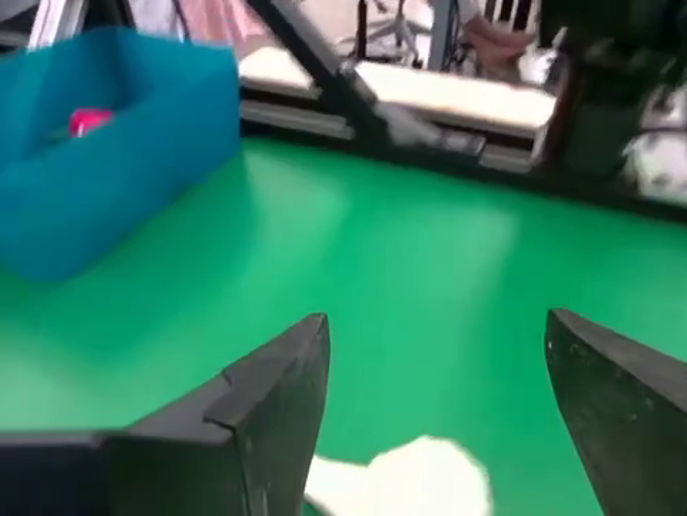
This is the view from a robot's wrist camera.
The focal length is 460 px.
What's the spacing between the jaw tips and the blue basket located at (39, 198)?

198 mm

